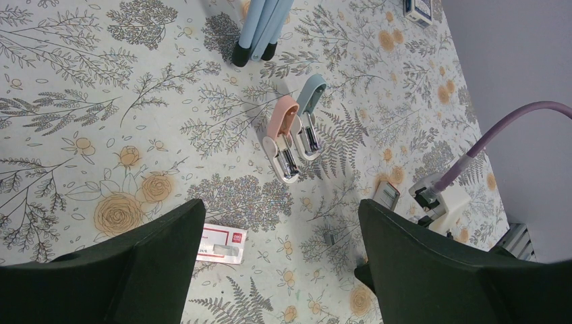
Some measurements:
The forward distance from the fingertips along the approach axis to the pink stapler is sixteen centimetres.
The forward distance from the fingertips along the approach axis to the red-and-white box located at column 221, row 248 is four centimetres.
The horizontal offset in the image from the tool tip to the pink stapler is one centimetre to the left.
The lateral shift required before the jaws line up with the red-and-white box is seven centimetres to the left.
